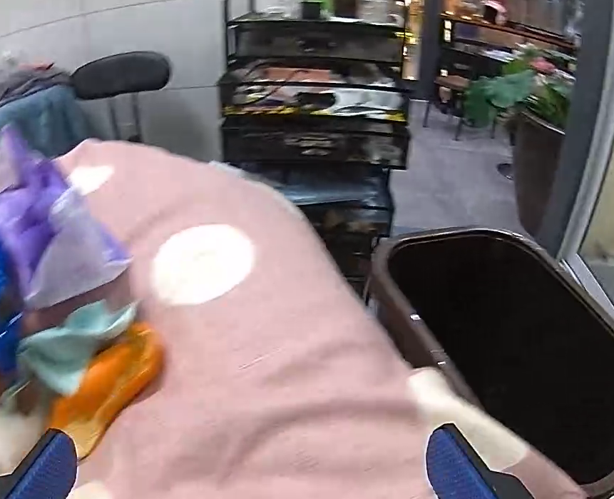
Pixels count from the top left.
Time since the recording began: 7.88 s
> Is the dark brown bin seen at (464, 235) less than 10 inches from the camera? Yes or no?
no
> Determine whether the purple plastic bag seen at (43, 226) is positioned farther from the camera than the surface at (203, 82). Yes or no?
no
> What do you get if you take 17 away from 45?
Taking 17 away from 45 leaves 28.
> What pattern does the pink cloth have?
It has large white round spots on a pink background.
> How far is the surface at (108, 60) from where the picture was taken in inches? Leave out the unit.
44.8
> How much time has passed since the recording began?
7.88 seconds
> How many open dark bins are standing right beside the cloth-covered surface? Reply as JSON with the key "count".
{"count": 1}
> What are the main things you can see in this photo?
There is a cloth-covered surface with a purple bag and an orange item on it, an open dark bin, a black rack, a chair and a potted plant.
